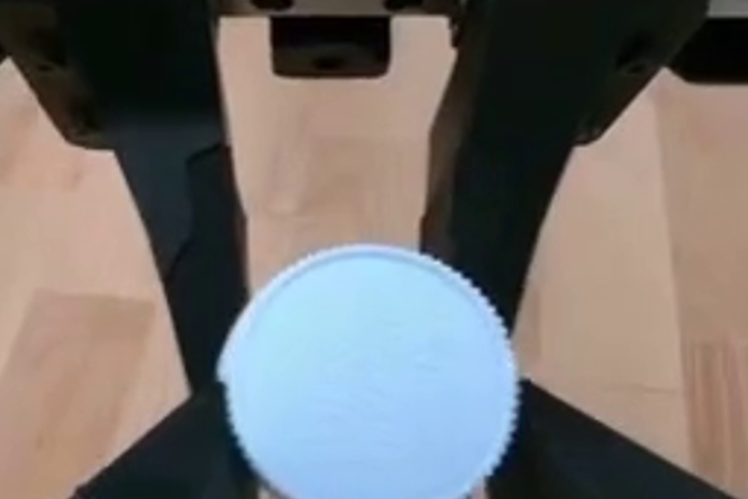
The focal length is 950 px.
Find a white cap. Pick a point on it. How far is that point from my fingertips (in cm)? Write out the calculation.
Where the fingertips would meet: at (368, 428), depth ~ 11.0 cm
White cap: at (368, 385), depth ~ 8.4 cm
Forward = object depth - fingertip depth = 8.4 - 11.0 = -2.6 cm
Right of the fingertips ~ -0.2 cm
Down from the fingertips ~ -0.8 cm
Total distance = sqrt(forward**2 + right**2 + down**2) = sqrt((-2.6)**2 + (-0.2)**2 + (-0.8)**2) = 2.7 cm
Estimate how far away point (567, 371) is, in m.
0.324
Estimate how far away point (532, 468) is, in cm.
8.7
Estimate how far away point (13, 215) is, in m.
0.390
